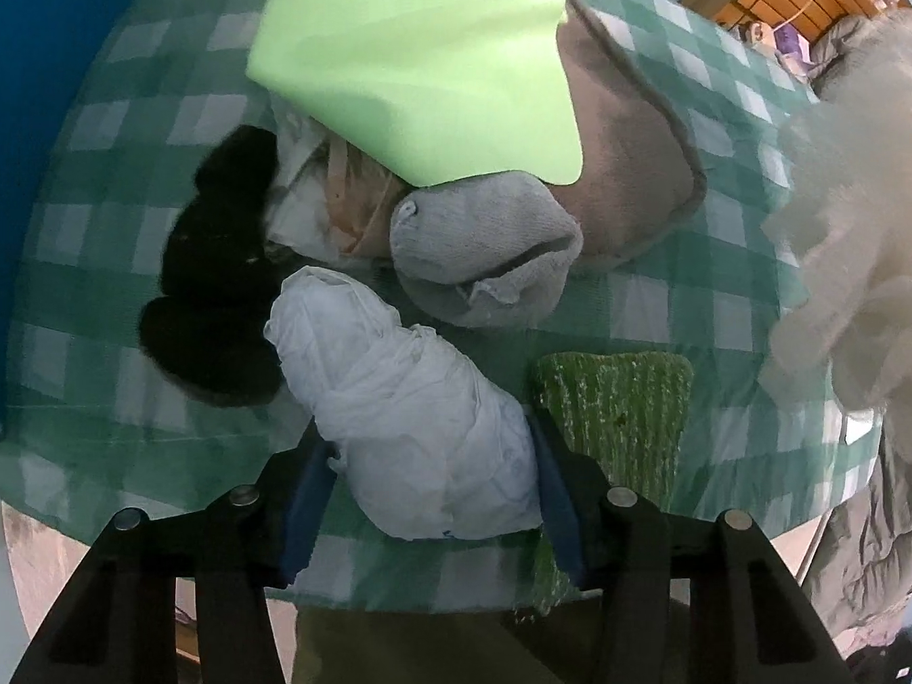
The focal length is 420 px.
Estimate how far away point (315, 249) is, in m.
0.13
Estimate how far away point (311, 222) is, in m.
0.13
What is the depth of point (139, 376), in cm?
13.5
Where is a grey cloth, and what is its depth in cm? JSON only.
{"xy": [483, 250], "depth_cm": 11.1}
